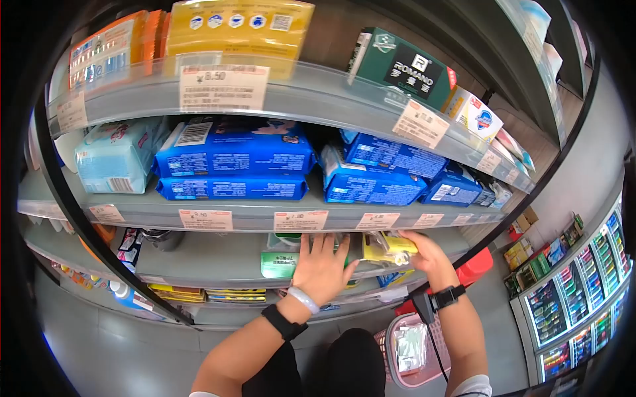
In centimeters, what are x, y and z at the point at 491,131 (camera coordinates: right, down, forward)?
(23.2, -11.0, 20.7)

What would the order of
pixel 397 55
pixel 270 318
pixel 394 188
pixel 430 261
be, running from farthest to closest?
pixel 430 261 > pixel 270 318 > pixel 394 188 > pixel 397 55

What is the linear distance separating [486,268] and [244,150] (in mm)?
997

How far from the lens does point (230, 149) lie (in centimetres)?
15.3

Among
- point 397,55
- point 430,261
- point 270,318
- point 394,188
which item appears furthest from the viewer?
point 430,261

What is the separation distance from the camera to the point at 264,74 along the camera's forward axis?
0.095 m

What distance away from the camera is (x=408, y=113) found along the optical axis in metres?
0.136

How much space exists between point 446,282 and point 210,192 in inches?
15.96

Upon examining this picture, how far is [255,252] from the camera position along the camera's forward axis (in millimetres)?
339

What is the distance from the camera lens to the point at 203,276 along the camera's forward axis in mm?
300

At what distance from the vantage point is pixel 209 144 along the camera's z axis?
0.479 feet

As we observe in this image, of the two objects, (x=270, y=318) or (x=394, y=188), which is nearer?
(x=394, y=188)

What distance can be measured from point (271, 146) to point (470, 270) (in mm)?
849

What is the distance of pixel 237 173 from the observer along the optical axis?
17.1 cm

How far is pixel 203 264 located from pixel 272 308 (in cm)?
14.9

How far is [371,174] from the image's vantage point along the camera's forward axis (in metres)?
0.223

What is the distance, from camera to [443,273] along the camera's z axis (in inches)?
13.10

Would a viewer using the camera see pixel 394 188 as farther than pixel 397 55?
Yes

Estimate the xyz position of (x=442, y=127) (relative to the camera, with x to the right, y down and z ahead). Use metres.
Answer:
(0.101, -0.071, 0.151)

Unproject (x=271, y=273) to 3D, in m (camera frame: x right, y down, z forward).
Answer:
(-0.100, 0.114, 0.330)

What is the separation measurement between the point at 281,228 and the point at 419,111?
0.566 feet

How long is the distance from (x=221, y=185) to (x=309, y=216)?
0.093 metres
